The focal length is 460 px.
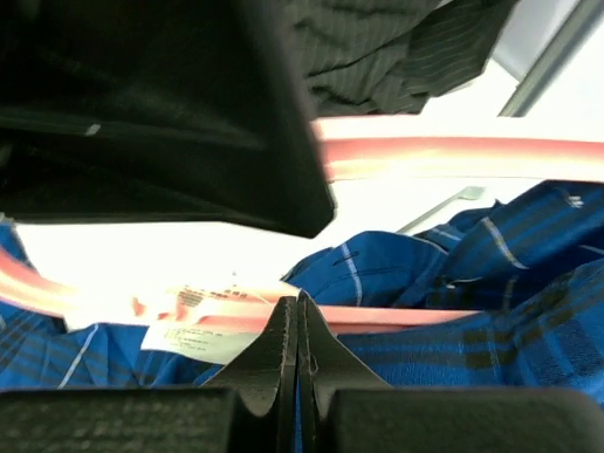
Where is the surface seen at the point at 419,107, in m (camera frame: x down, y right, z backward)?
(-0.139, 0.137, -0.540)

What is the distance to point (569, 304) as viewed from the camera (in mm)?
131

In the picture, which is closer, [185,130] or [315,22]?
[185,130]

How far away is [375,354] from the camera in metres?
0.152

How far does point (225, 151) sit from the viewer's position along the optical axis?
0.086 metres

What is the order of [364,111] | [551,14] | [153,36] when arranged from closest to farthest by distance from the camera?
1. [153,36]
2. [364,111]
3. [551,14]

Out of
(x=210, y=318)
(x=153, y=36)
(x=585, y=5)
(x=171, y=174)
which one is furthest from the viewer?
(x=585, y=5)

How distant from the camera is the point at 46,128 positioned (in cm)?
7.0

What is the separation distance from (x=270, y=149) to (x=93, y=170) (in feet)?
0.113

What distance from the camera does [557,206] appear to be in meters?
0.184

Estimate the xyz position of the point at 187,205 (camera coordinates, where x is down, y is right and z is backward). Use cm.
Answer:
(-0.4, -2.4, -9.7)

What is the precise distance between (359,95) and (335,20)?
0.079 metres

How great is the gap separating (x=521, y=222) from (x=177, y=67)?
172 millimetres

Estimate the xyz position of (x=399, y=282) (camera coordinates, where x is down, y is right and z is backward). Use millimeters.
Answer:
(31, 55, -255)

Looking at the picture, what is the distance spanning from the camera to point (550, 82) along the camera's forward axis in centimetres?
37.6

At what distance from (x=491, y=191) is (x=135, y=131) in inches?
19.23

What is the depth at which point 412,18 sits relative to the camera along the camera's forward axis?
18.08 inches

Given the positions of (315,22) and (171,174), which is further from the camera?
(315,22)

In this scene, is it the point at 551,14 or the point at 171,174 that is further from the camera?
the point at 551,14

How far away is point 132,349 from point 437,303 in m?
0.181

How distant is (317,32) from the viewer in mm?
440

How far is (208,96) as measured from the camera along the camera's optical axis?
0.246 ft

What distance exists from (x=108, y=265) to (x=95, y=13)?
394 millimetres
